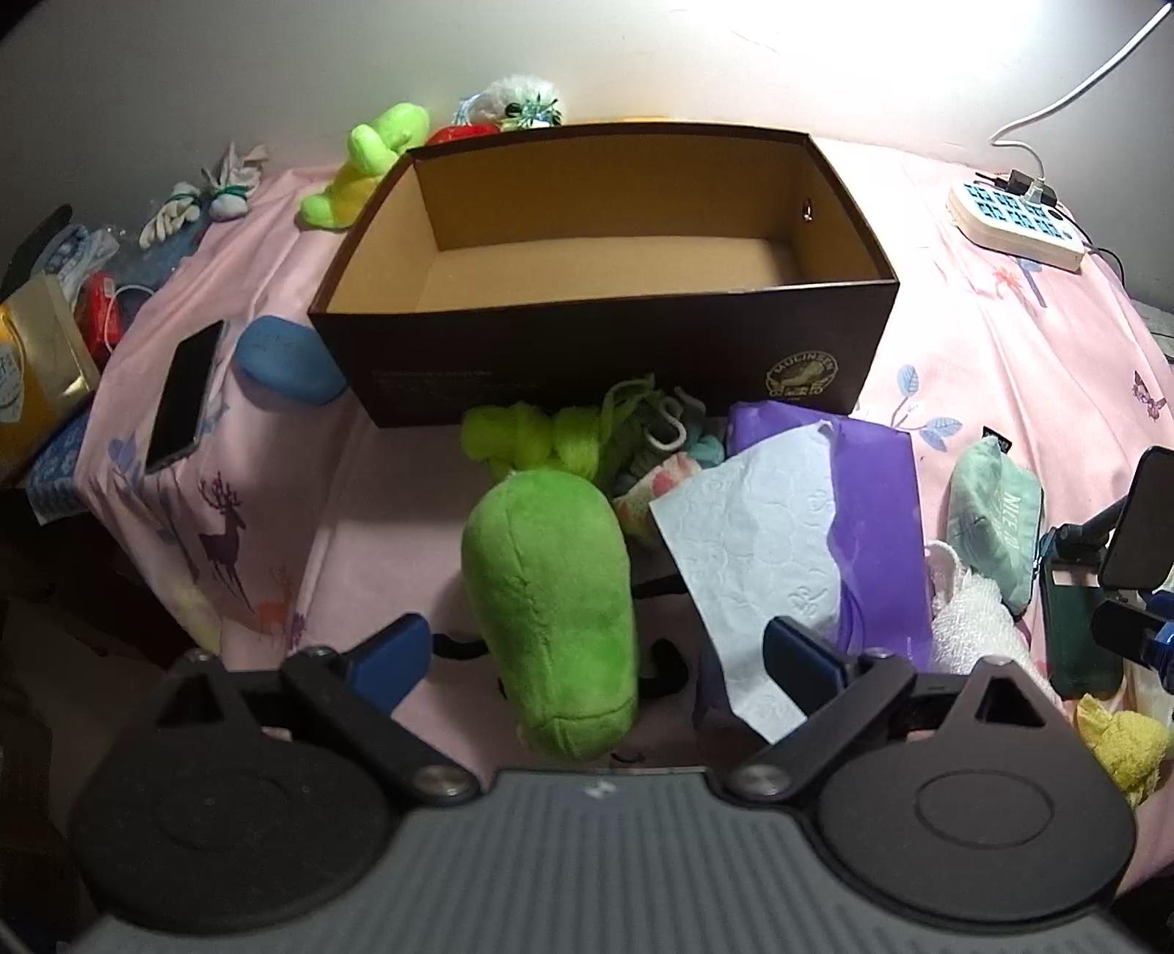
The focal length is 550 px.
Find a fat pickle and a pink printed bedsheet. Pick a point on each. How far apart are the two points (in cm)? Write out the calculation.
Fat pickle: at (551, 610), depth ~ 21.4 cm
Pink printed bedsheet: at (976, 351), depth ~ 34.7 cm
Difference in the image plane ~ 35.0 cm
Depth difference = 34.7 - 21.4 = 13.3 cm
Straight-line distance = sqrt(difference in the image plane**2 + depth difference**2) = sqrt(35.0**2 + 13.3**2) = 37.4 cm
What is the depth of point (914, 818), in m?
0.043
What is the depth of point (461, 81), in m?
0.502
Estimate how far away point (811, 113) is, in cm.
50.7
